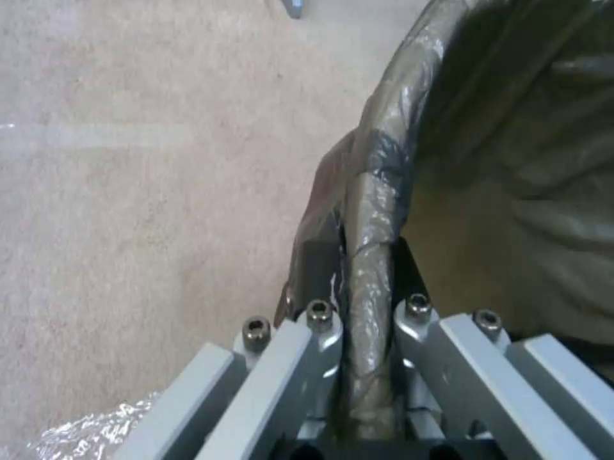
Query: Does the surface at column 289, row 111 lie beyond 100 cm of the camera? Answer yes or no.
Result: No
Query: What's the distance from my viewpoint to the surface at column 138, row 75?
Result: 66.3 cm
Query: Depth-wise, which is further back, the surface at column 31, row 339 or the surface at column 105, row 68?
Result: The surface at column 105, row 68
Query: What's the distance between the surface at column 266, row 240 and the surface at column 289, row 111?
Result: 30.0 cm
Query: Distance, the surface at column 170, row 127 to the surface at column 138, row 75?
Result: 13.8 cm
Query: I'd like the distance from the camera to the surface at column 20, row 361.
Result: 37.1 cm
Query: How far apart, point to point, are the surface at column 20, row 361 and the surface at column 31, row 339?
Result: 2.0 cm
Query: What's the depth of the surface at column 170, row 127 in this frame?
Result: 61.7 cm
